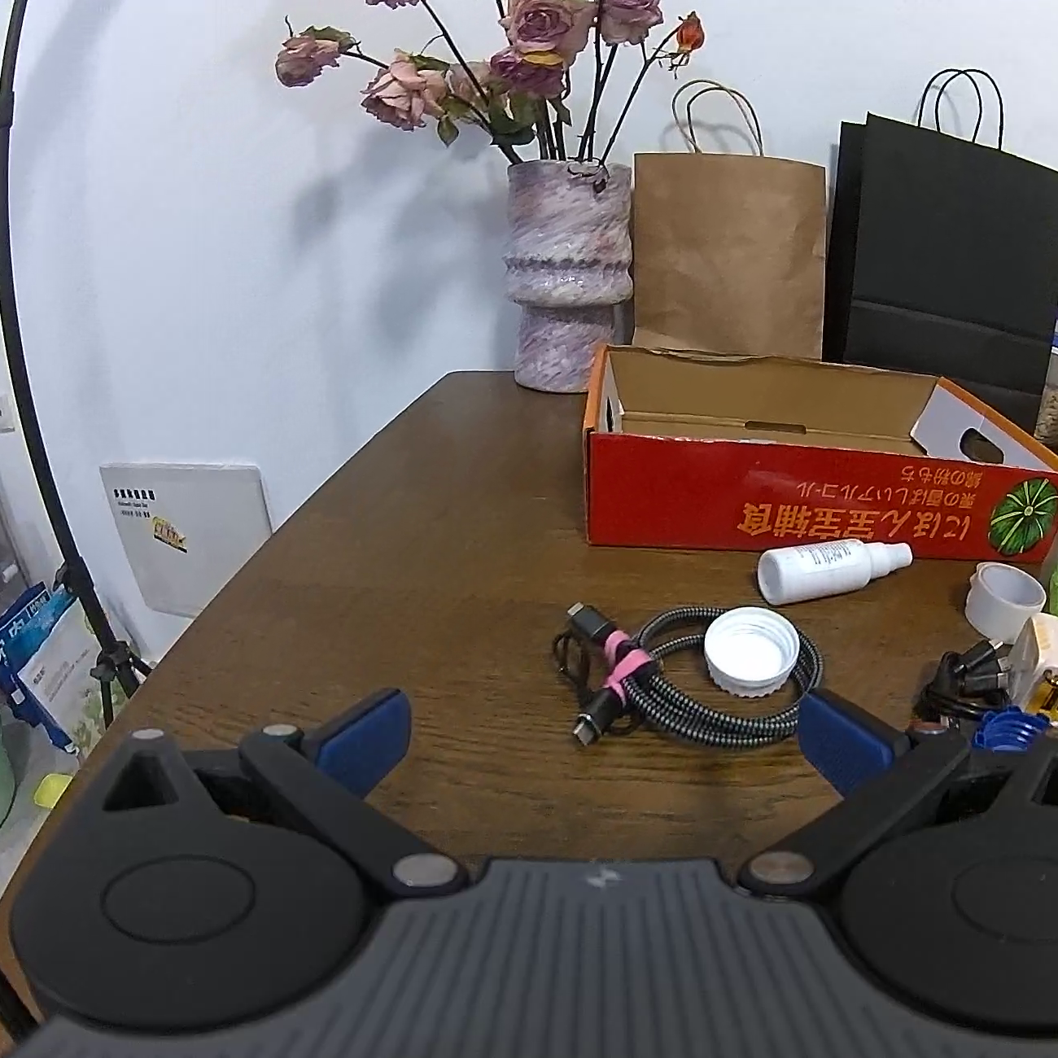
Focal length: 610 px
Looking from the camera, where would a wedge on the blue cap near [1008, 727] stop it from drifting sideways into the white spray bottle near [833, 568], left or right?
Answer: left
Someone sees this photo directly on a screen. Which half, left or right, should they look at to find the part of the open red cardboard box near [821, 497]?
Answer: right
Reading the picture like a line of English text, which of the white cup near [1004, 599] or the white cap near [752, 652] would you reach first?
Answer: the white cap
If the white spray bottle near [833, 568] and the white charger near [1053, 668] swapped places, would the white spray bottle near [833, 568] end up closer to the camera than it is now?
Answer: yes
